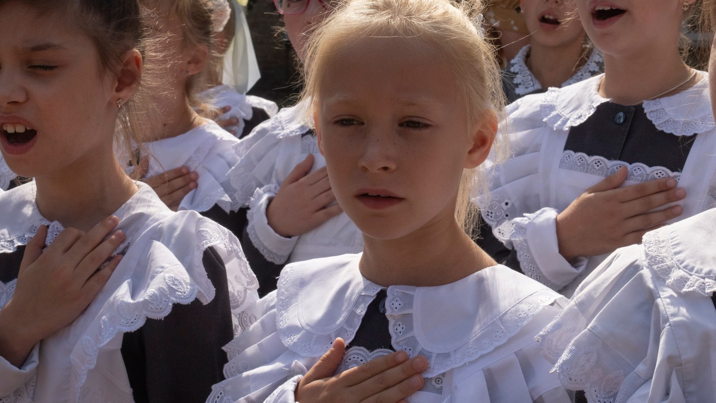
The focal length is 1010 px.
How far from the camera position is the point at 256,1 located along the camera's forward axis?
1473 cm

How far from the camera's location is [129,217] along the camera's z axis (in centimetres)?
253

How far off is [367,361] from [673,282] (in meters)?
0.64

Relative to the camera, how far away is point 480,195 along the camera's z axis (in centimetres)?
263

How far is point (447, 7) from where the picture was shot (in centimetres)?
219

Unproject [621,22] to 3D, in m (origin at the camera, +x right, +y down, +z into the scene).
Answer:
(0.72, -0.49, 2.70)

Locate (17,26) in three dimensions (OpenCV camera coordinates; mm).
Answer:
(-812, -419, 2530)

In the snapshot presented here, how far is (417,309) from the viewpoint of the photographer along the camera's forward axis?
6.76 feet

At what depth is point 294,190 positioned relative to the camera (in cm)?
327

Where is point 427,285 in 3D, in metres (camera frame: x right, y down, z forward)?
(0.15, 0.18, 2.13)

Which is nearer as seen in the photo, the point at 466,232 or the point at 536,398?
the point at 536,398

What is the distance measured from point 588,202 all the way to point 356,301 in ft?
2.45

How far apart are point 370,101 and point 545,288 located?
52 cm

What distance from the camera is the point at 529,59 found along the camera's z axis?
4168 mm

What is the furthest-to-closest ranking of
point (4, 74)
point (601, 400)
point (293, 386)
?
point (4, 74)
point (293, 386)
point (601, 400)

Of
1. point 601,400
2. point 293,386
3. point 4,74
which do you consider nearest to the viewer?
point 601,400

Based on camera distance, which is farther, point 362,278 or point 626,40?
point 626,40

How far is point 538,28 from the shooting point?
395 cm

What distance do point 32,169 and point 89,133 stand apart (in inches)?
6.2

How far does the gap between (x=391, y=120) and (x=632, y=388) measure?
0.73 metres

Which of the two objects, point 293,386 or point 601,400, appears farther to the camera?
point 293,386

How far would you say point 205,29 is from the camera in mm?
4132

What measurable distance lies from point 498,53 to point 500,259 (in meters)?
1.91
